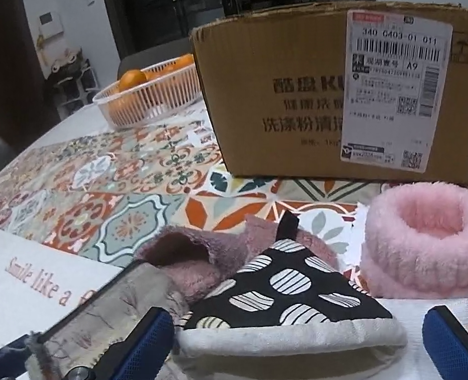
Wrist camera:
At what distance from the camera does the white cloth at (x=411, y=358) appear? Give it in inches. ~4.8 inches.
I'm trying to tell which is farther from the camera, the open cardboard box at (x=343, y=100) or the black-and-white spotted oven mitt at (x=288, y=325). The open cardboard box.
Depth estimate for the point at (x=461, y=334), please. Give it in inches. ~2.7 inches.
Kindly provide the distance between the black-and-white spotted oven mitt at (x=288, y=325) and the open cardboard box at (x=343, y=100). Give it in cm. ~17.8 centimetres.
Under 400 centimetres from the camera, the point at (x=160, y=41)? Yep.
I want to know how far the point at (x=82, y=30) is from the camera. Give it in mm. ~1833 millimetres.
